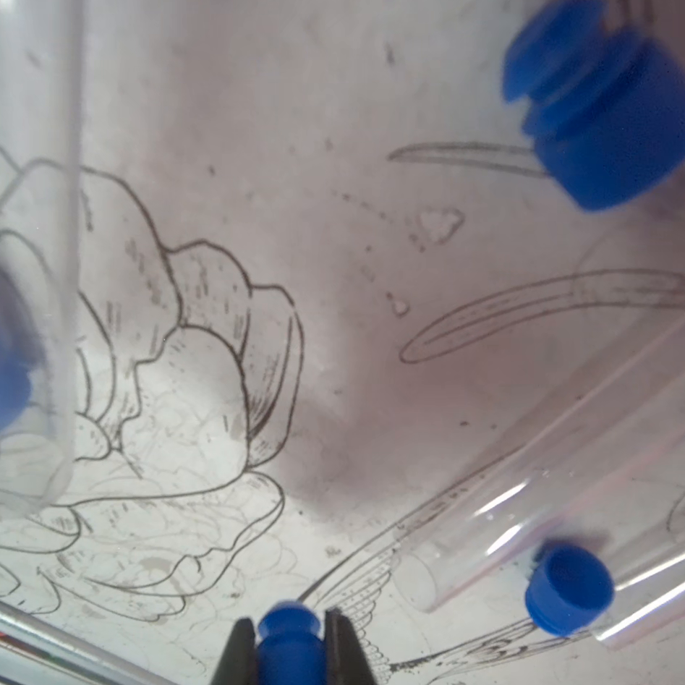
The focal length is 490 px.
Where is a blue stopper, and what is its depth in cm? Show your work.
Location: (570, 593)
Opposite edges: (534, 621), (597, 558)
Apparent size = sqrt((597 - 534)**2 + (621 - 558)**2) = 89 px
Physical size ~ 2.1 cm
Depth = focal length * physical size / apparent size = 490 * 2.1 / 89 = 11.6 cm
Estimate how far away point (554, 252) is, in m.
0.077
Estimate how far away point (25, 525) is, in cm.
12.3
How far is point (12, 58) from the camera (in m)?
0.063
